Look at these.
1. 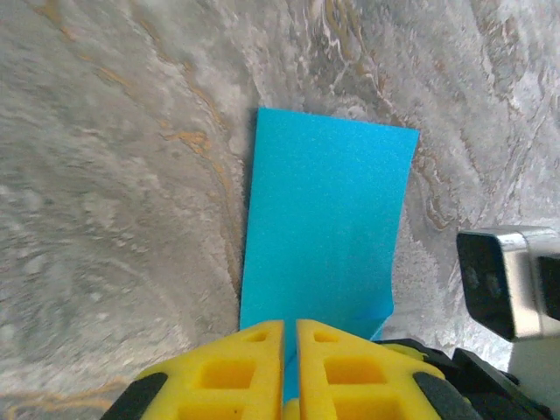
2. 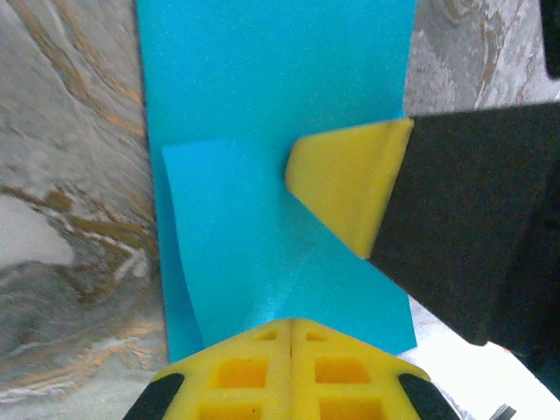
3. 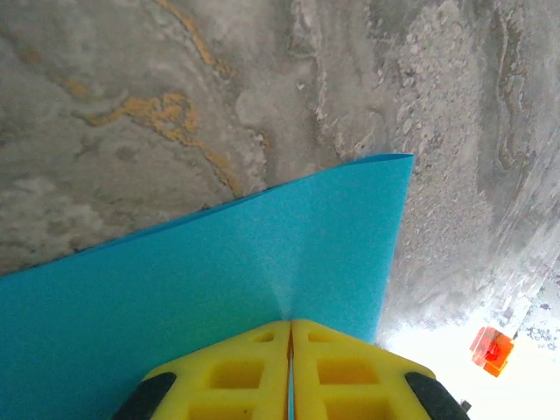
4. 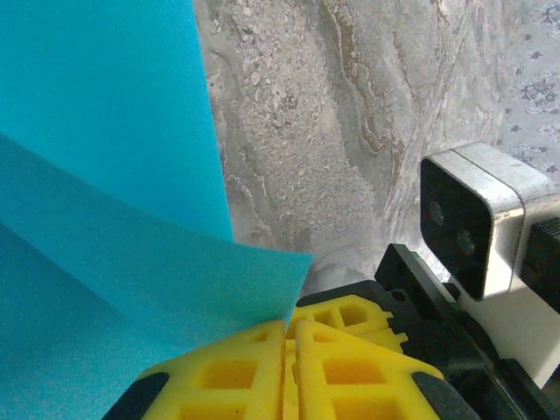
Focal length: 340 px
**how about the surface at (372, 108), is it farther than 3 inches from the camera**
yep

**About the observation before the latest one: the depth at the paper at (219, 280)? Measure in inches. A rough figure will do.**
3

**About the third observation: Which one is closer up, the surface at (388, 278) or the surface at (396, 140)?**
surface at (396, 140)

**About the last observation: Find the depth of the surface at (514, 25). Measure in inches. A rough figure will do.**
16

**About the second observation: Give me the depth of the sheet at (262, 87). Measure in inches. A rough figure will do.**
4

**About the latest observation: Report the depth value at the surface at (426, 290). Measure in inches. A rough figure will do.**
6

